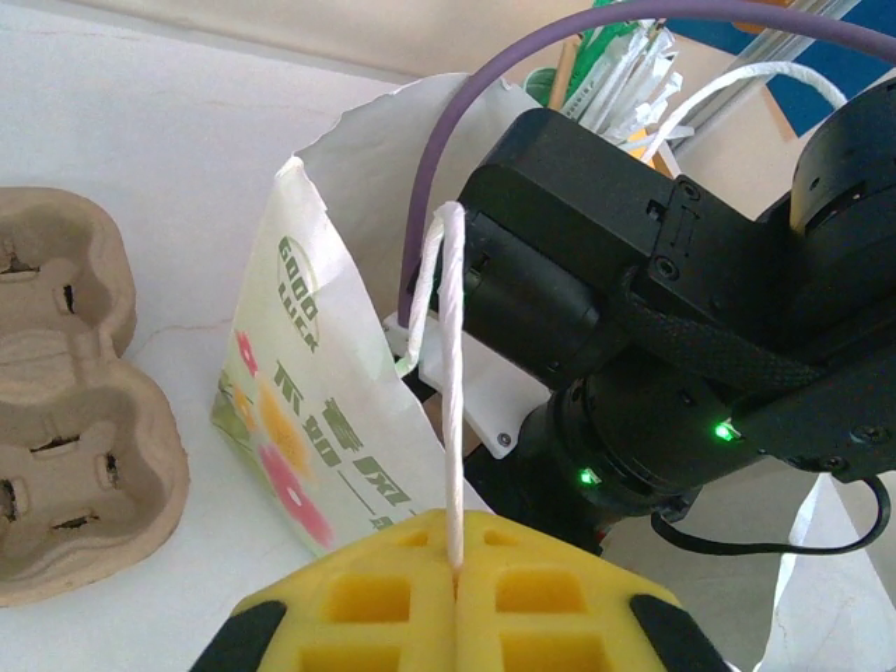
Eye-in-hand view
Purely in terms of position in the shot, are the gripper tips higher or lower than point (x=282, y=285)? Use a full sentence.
In the shot, the gripper tips appear lower than point (x=282, y=285).
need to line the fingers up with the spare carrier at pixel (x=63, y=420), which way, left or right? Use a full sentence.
With respect to the fingers, the spare carrier at pixel (x=63, y=420) is located on the left.
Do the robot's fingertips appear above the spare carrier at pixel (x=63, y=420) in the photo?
No.
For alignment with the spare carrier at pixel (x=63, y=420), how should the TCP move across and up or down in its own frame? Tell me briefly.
It's 20.4 cm to the left and 9.2 cm down.
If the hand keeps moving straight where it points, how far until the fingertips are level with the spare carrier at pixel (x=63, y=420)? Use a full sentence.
The remaining forward travel before the fingers are even with the spare carrier at pixel (x=63, y=420) is 16.6 cm.
